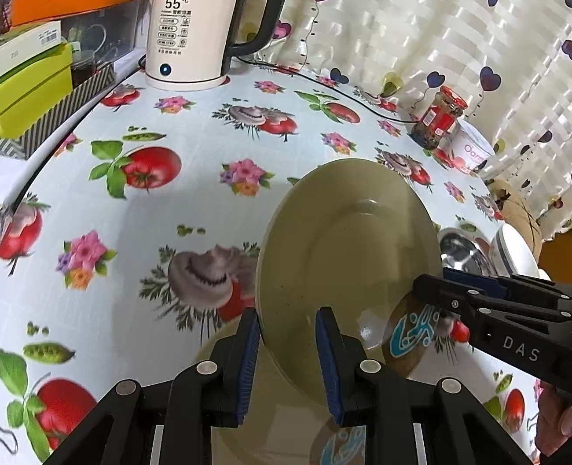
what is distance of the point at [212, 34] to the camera 11.9 inches
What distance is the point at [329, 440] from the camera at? 6.0 inches
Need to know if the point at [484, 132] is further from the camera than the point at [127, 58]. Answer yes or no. yes
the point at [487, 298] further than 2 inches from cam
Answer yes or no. yes
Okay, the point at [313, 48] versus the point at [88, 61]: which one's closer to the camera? the point at [88, 61]
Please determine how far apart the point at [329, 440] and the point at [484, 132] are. 28.1 inches
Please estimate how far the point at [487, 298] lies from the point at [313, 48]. 21.4 inches
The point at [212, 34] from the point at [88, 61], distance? 8.6 inches
